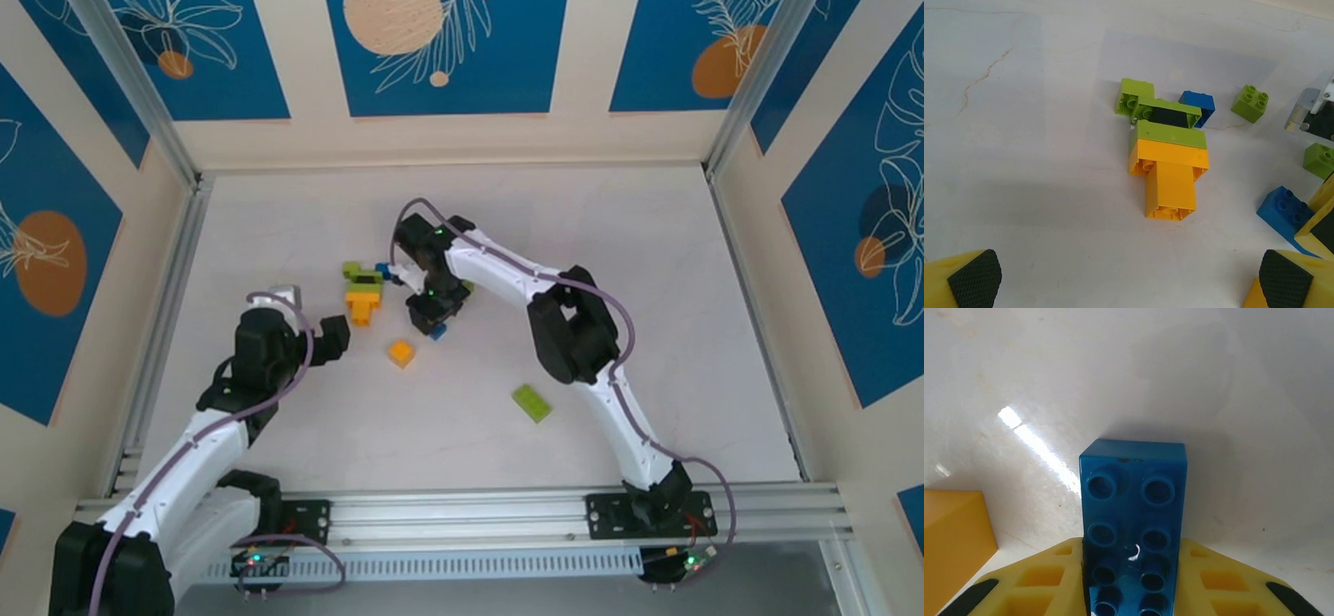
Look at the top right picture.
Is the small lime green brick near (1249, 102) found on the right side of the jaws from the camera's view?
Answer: Yes.
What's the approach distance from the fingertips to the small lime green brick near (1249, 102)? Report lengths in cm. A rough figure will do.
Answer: 23cm.
